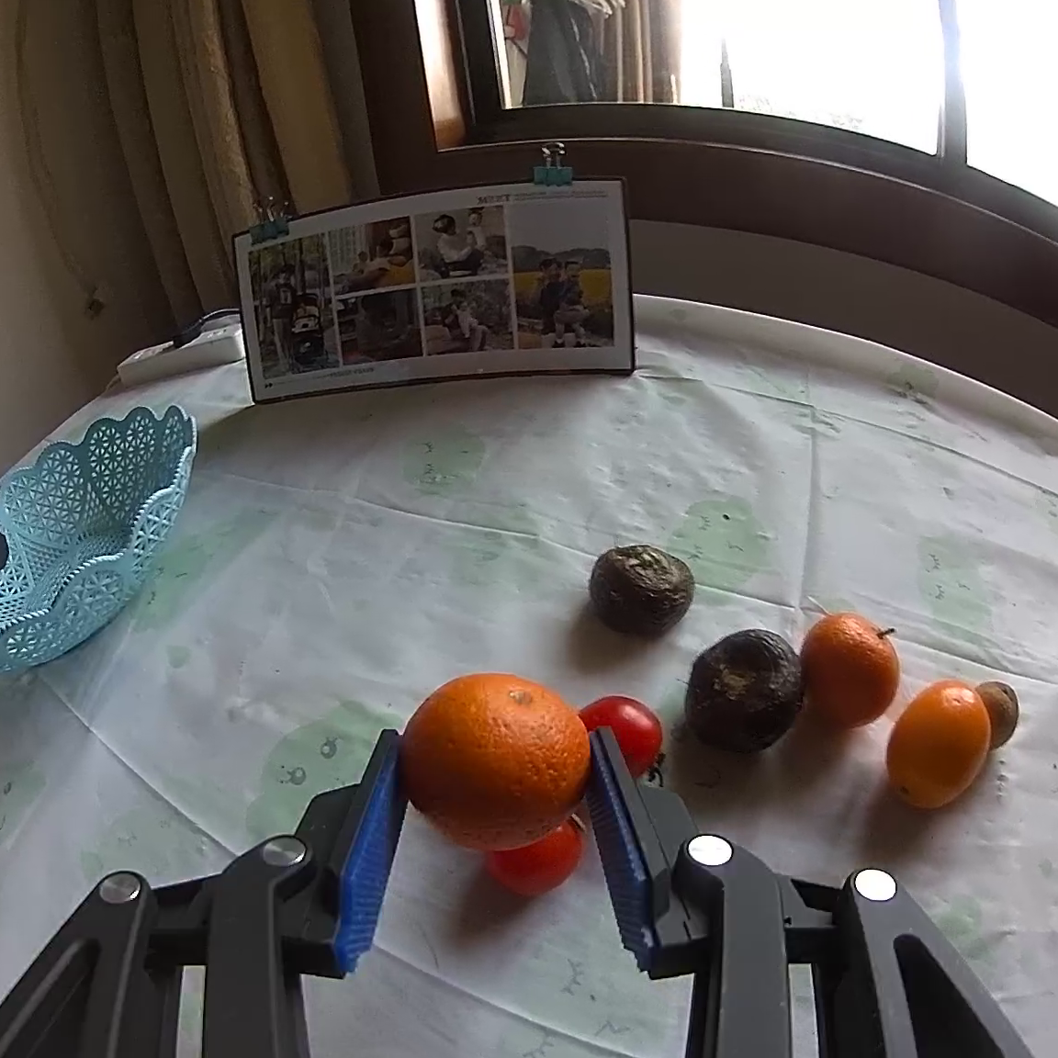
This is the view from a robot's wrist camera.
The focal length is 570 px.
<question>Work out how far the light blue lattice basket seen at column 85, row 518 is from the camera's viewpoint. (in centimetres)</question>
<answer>The light blue lattice basket seen at column 85, row 518 sits about 30.9 centimetres away.</answer>
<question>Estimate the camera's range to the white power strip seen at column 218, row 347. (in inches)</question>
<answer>Estimated at 19.3 inches.</answer>
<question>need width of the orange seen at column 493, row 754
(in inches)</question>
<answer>My estimate is 1.4 inches.</answer>
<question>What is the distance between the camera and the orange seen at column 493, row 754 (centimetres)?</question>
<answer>Roughly 10.1 centimetres from the viewpoint.</answer>
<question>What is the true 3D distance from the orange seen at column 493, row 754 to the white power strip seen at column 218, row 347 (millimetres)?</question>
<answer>roughly 564 millimetres</answer>
